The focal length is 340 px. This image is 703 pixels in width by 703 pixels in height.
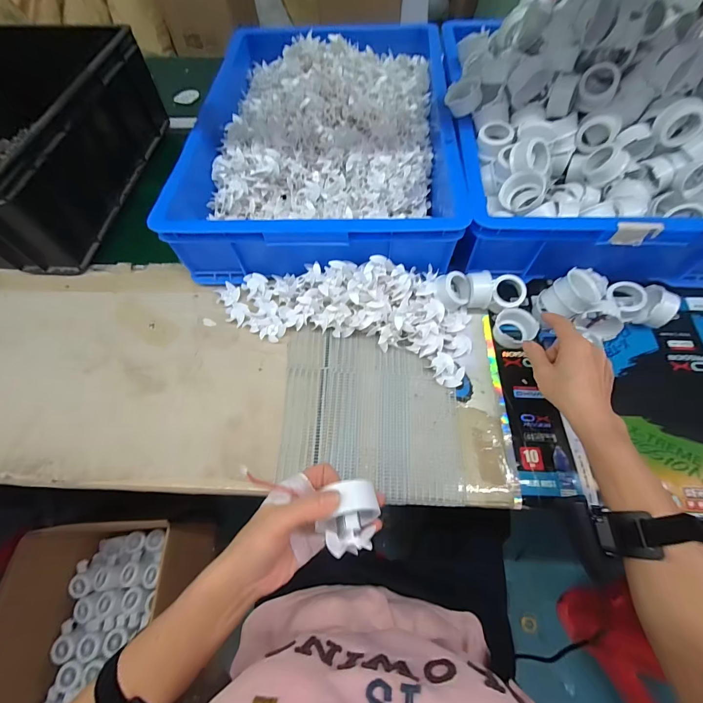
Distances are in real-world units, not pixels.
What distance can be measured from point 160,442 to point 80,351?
0.645ft

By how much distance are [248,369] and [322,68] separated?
564 mm

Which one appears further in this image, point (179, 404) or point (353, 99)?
point (353, 99)

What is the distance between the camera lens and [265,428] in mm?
428

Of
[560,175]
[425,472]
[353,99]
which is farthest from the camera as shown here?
[353,99]

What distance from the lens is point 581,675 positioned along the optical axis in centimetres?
80.6

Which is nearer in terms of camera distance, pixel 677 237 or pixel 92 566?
pixel 677 237

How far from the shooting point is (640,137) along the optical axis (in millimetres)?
479

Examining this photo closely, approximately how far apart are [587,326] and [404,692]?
0.459 metres

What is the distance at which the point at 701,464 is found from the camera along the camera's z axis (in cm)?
38.5

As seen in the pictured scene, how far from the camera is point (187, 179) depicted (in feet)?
1.668

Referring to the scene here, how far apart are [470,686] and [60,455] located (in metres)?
0.488

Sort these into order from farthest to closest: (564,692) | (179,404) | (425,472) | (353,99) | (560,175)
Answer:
1. (564,692)
2. (353,99)
3. (560,175)
4. (179,404)
5. (425,472)

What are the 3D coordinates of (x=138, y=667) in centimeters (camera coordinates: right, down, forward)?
(-16.5, 24.5, 26.2)

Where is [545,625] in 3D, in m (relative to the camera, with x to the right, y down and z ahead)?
(0.503, 0.709, 0.875)

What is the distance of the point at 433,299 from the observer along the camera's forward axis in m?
0.469

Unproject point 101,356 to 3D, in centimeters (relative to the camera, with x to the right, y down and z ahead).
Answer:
(-35.7, 0.7, 48.2)

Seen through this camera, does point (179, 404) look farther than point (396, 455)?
Yes

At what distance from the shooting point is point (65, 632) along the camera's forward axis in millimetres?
817

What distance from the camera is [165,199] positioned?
465 mm

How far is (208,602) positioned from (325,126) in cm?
70.6

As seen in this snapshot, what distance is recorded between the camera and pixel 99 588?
857 millimetres

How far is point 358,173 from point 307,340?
0.312 metres
